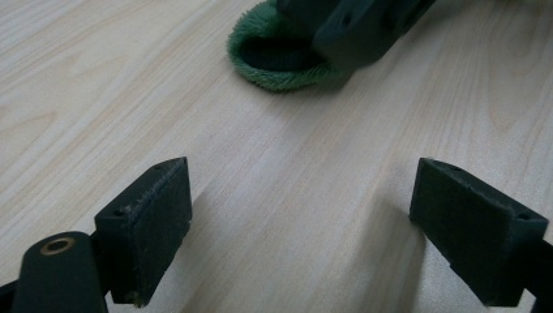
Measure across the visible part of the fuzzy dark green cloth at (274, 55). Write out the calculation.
Real size ≈ 4.0 cm
Opposite edges: (241, 18), (302, 86)
Size in pixels = √((302 − 241)² + (86 − 18)²) = 91 px
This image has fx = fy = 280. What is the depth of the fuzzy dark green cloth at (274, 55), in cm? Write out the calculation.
Distance = focal length × real size ÷ size in pixels = 280 × 4.0 ÷ 91 = 12.3 cm
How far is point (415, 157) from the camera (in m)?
0.115
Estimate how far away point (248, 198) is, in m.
0.107
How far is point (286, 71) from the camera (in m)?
0.123
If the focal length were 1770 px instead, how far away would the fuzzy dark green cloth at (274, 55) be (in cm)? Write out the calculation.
Distance = focal length × real size ÷ size in pixels = 1770 × 4.0 ÷ 91 = 77.8 cm
